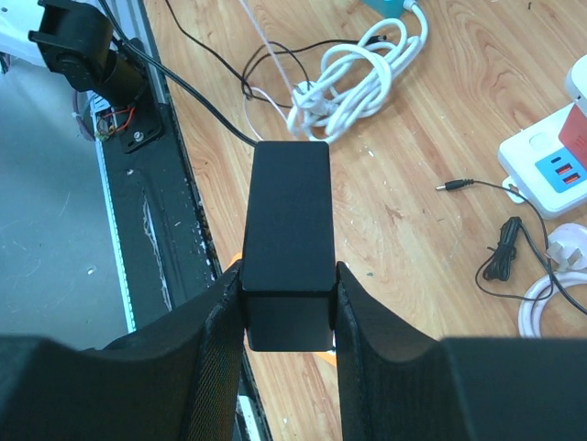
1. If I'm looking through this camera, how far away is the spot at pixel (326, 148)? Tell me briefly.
I'd say 0.15m.
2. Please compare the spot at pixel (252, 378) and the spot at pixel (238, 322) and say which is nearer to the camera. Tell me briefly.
Should be the spot at pixel (238, 322).
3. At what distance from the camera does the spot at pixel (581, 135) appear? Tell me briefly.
Maybe 0.30m.
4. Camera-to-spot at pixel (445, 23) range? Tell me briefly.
The camera is 0.44m from the spot at pixel (445, 23).
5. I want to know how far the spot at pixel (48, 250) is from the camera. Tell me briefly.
Roughly 0.58m.
